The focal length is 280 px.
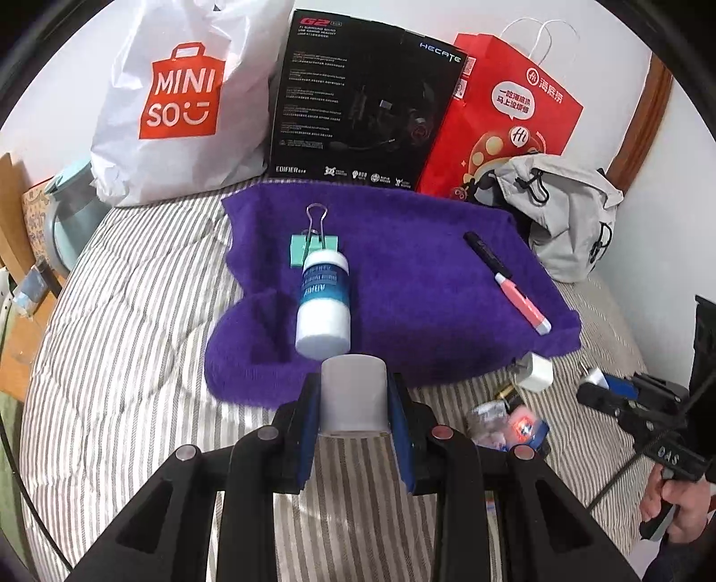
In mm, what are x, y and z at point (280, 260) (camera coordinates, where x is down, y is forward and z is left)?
(-44, 232, 64)

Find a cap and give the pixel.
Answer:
(353,392)

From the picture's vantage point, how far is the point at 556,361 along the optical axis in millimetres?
239

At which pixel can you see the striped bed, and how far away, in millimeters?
(147,314), 181 millimeters

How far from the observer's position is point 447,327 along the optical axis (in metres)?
0.230

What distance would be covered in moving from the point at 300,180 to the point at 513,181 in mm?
288

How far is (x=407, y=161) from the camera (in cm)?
33.0

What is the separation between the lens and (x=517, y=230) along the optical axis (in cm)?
35.5

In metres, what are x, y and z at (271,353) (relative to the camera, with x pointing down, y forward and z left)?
(0.025, 0.157, 0.049)

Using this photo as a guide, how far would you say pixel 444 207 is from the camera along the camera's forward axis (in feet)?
1.035

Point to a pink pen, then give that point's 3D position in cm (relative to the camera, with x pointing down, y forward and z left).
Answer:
(521, 302), at (-0.8, 26.2, -18.4)

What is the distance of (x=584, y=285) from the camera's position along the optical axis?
1.226ft

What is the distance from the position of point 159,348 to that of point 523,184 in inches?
16.77

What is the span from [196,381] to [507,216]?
0.402m

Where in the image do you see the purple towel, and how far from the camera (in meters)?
[425, 305], 0.240 meters

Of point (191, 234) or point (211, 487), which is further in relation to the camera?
point (191, 234)

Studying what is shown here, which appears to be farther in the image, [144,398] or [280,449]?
[144,398]

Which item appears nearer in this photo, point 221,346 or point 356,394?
point 356,394

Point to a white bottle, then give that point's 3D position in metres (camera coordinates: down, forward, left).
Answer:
(323,305), at (-0.003, 0.173, 0.019)

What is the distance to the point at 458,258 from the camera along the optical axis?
0.295 meters

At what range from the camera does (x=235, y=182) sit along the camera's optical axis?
0.959ft

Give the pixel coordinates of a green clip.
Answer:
(313,244)

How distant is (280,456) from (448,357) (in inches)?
6.64
